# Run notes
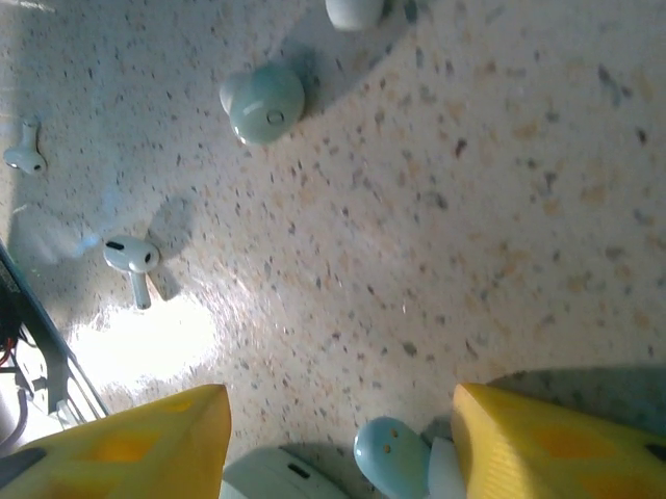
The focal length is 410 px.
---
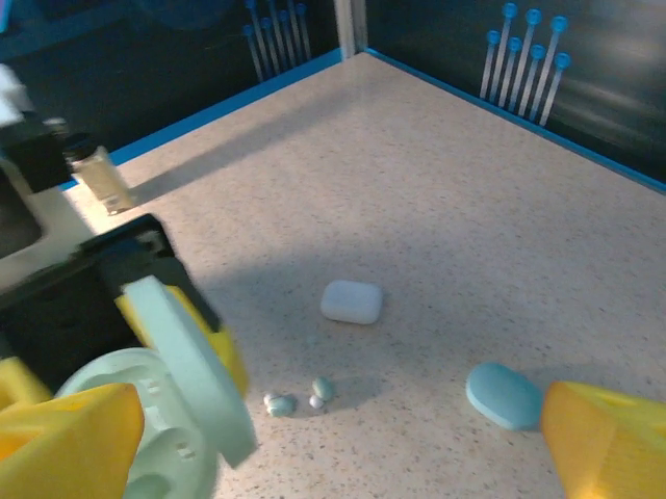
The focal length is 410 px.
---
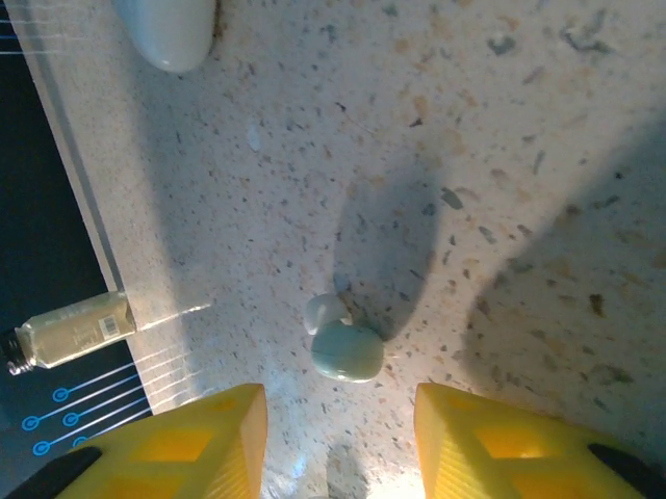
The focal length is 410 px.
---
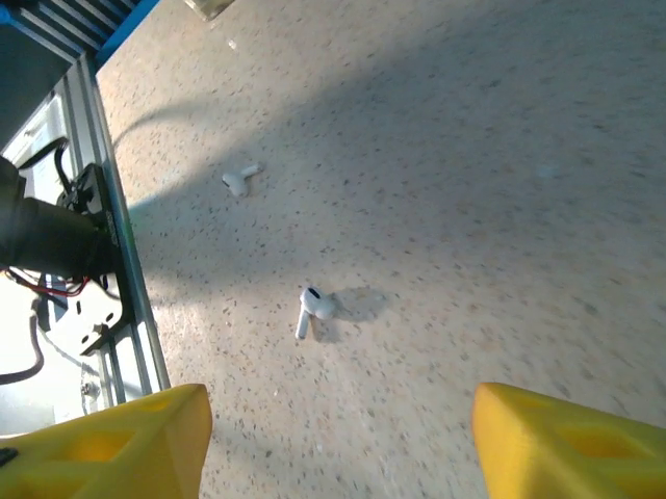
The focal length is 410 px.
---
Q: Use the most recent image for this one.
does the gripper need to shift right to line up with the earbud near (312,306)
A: No
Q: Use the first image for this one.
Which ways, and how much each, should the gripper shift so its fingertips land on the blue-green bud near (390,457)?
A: It's 1.1 cm to the right, 0.9 cm down and 0.7 cm back.
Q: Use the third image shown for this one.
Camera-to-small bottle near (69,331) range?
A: 37.6 cm, roughly.
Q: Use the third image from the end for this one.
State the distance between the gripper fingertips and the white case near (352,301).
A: My estimate: 30.8 cm.
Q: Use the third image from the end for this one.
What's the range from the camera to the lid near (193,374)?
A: I'd say 10.2 cm.
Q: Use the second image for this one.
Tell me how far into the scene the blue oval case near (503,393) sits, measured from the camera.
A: 31.9 cm, roughly.
